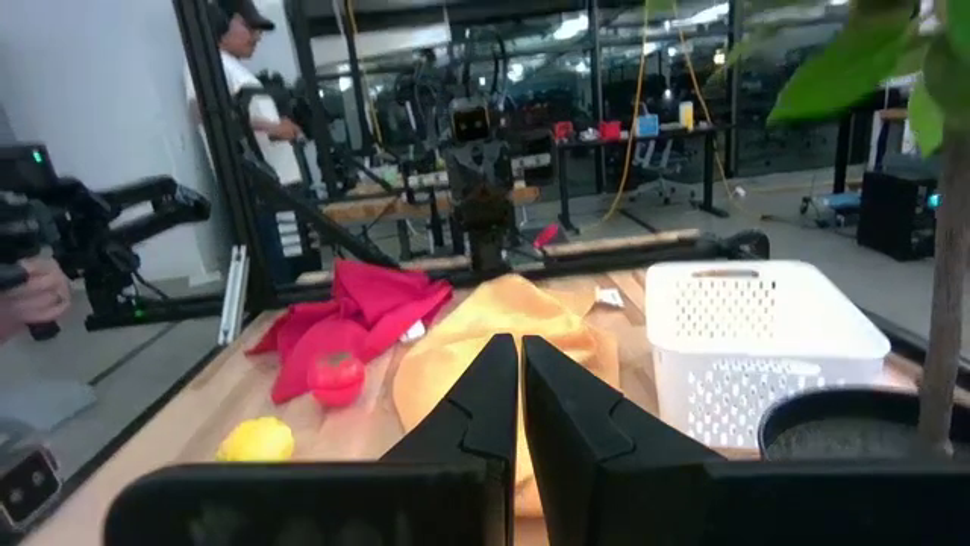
the round red plastic tomato lateral displacement from the gripper axis: left: 148 millimetres
the black pot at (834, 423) along-axis distance ahead of gripper: 110 millimetres
TCP correction for the black pot: right: 168 millimetres, down: 104 millimetres
vertical TCP jog to the round red plastic tomato in wrist frame: down: 203 millimetres
